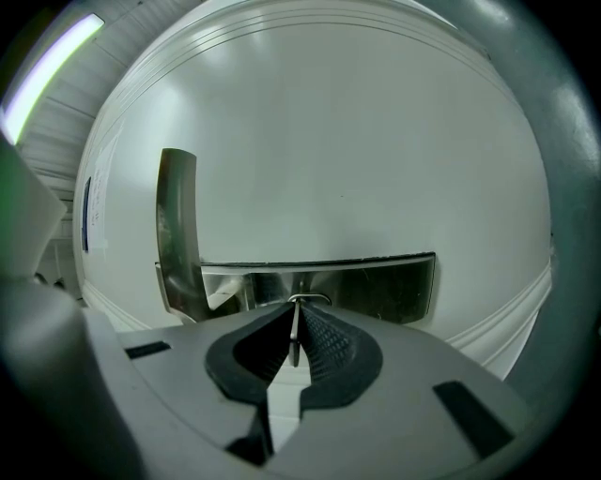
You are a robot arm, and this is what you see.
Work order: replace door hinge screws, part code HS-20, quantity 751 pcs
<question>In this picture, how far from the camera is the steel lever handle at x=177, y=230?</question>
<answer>2.6 inches</answer>
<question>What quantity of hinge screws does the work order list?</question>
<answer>751 pcs</answer>
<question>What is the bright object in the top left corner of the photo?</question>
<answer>A light fixture</answer>
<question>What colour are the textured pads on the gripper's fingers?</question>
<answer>Black</answer>
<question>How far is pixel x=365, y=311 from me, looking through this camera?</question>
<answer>4.4 inches</answer>
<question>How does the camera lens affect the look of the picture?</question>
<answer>The wide fisheye lens makes straight edges look curved and leaves the corners dark.</answer>
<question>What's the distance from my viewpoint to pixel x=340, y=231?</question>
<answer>4.6 inches</answer>
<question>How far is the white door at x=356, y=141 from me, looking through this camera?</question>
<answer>4.4 inches</answer>
